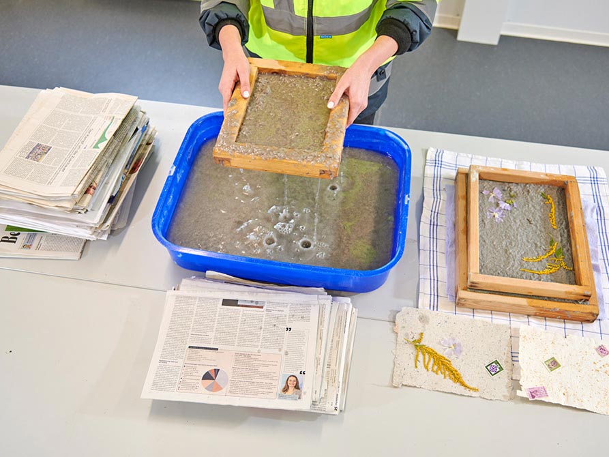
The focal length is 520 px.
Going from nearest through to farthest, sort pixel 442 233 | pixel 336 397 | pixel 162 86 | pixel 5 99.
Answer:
pixel 336 397
pixel 442 233
pixel 5 99
pixel 162 86

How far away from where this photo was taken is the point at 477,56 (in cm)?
312

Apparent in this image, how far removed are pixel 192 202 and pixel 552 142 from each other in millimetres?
2083

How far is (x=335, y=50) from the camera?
1.56m

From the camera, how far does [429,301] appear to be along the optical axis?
56.2 inches

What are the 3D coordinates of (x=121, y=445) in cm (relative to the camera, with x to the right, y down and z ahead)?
(-43, 51, 122)

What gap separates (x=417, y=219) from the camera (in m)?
1.60

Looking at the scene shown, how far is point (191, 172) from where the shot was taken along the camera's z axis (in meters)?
1.59

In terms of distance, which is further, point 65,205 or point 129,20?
point 129,20

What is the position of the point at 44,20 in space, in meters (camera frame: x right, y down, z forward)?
(-1.65, -1.32, 3.32)

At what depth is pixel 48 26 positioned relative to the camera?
10.8ft

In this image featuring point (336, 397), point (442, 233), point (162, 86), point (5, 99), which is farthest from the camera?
point (162, 86)

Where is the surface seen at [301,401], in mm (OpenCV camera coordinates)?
(-8, 411, 1236)

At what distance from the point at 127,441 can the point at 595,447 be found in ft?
3.62

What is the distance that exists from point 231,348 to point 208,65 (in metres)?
2.20

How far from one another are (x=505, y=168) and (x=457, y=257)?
0.38 meters

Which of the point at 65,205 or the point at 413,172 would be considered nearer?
the point at 65,205

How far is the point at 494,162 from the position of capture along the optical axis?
1707 mm

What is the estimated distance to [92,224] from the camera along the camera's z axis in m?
1.46

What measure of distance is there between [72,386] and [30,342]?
0.60 feet

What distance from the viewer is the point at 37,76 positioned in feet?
9.94

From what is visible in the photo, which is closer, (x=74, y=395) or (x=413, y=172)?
(x=74, y=395)

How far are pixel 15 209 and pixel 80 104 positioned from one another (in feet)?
1.31
